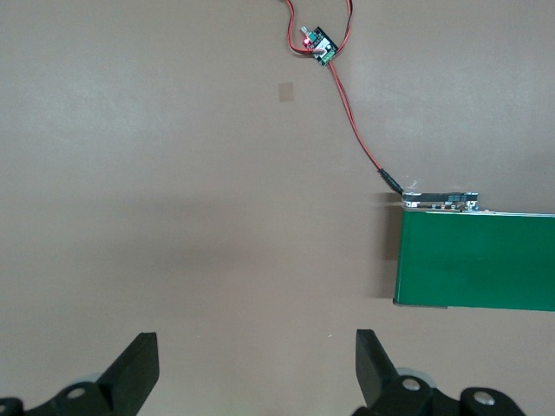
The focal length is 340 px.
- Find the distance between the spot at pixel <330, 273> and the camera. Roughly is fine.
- 60 centimetres
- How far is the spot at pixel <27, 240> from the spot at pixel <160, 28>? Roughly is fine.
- 46 centimetres
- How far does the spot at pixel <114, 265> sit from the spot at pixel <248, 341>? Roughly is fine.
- 29 centimetres
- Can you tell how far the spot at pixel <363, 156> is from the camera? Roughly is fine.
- 55 centimetres
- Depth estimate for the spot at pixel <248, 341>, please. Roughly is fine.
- 63 centimetres
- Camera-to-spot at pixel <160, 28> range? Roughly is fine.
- 54 centimetres
